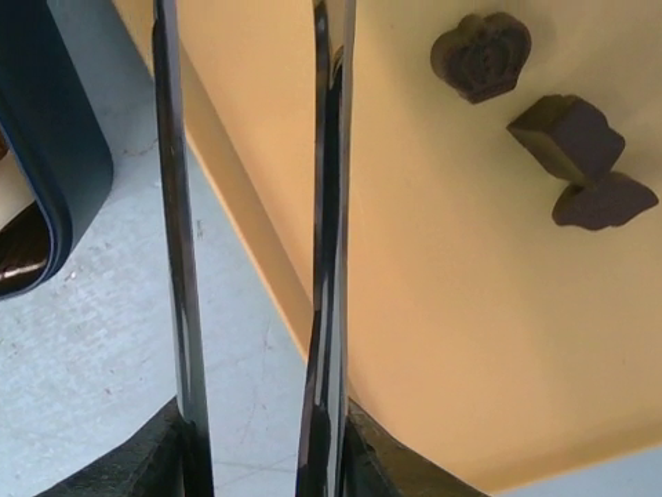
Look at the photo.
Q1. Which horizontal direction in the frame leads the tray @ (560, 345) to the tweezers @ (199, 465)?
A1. left

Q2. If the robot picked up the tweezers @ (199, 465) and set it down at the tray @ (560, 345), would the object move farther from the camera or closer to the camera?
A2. farther

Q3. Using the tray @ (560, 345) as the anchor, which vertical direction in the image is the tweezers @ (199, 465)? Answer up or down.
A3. down

